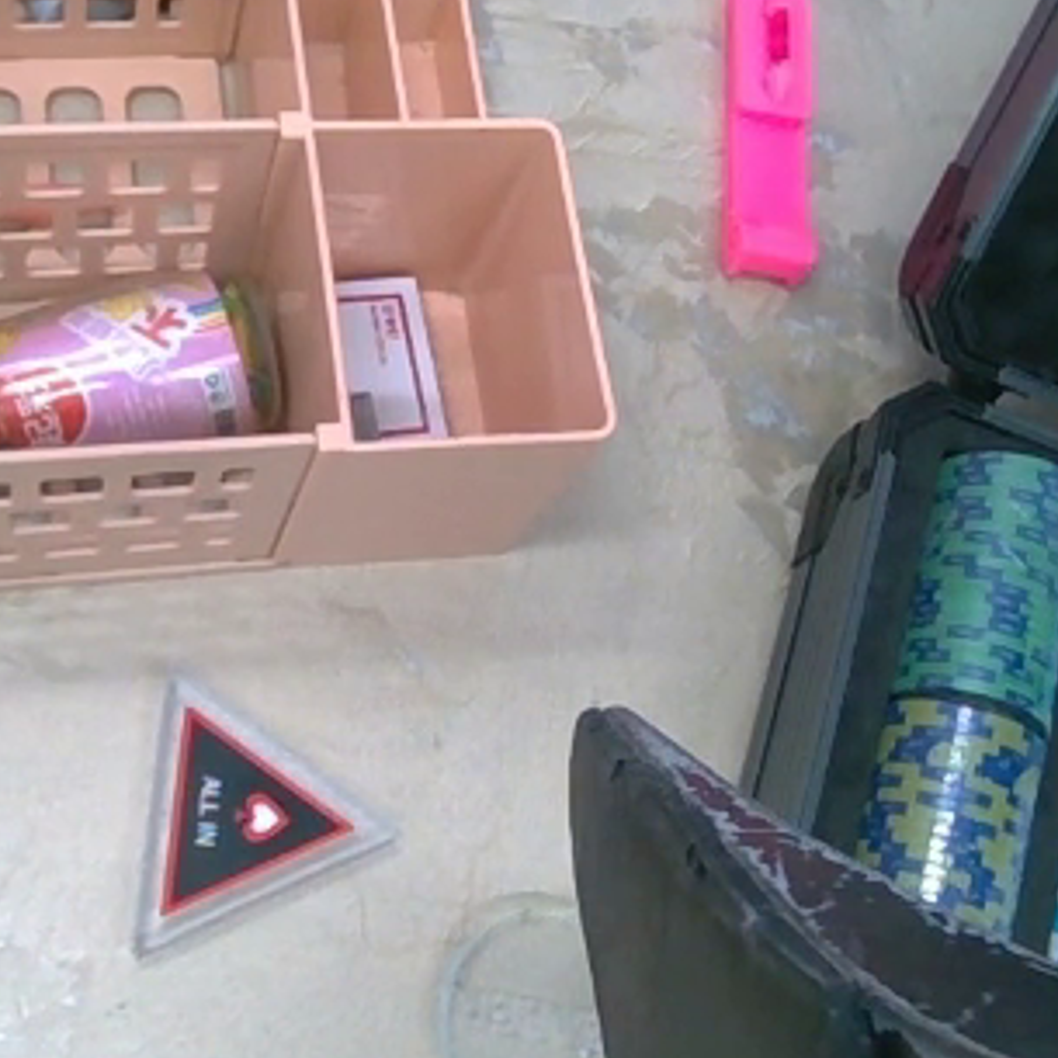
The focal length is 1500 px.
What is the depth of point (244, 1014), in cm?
36.7
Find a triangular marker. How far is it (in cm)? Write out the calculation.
Location: (251, 827)
Edges: (170, 683), (268, 898)
Size in the image = sqrt((268 - 170)^2 + (898 - 683)^2) = 236 px
True size: about 6.0 cm
Depth = focal length * true size / size in the image = 1500 * 6.0 / 236 = 38.1 cm
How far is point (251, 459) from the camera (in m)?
0.33
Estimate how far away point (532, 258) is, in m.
0.38
